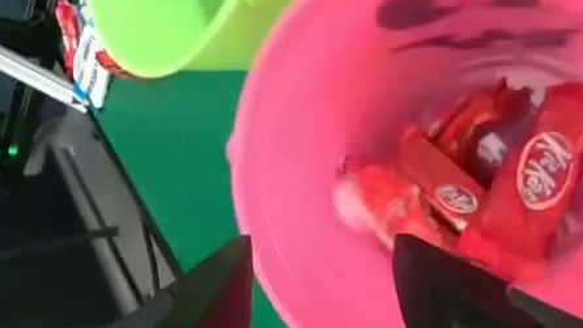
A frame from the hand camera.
(1) If a grasp were aimed at the exact centre of this view, on which side of the green bucket at 187,0 would the gripper close, left or right?
Solution: right
(2) A person stands in front of the camera, facing it. Which of their hands, right or left, is farther from the green bucket at 187,0?
Solution: left
